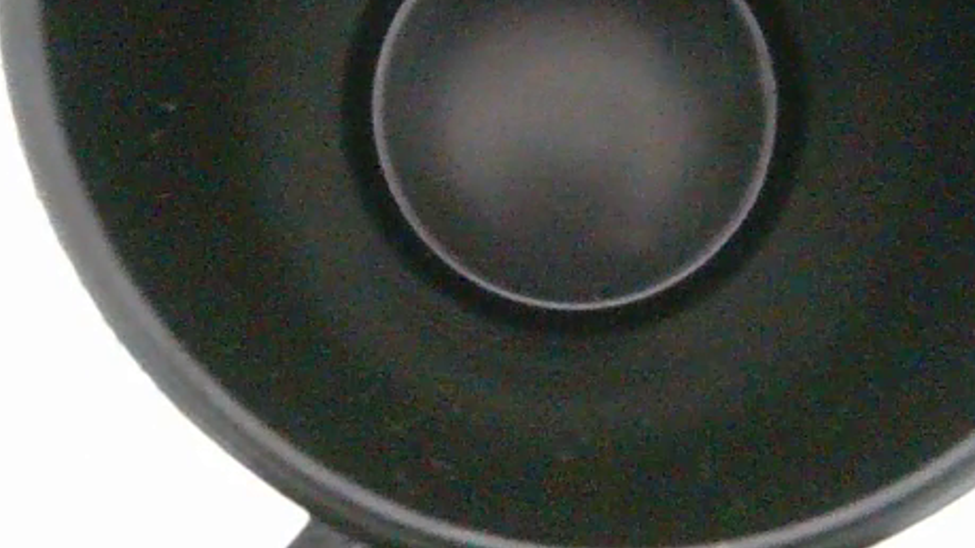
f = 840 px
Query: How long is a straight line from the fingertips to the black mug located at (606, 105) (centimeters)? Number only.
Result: 5.2
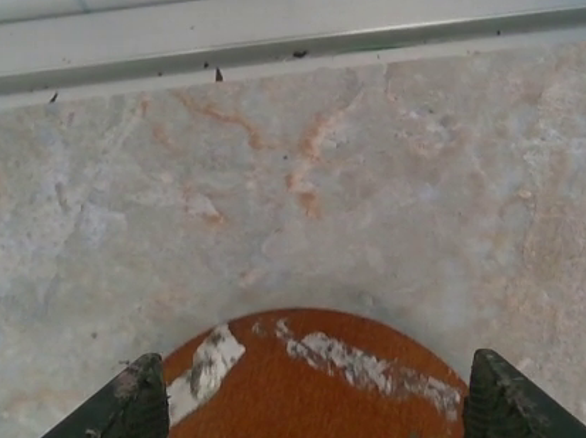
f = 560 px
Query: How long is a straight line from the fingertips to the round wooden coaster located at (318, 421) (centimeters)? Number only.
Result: 4.9
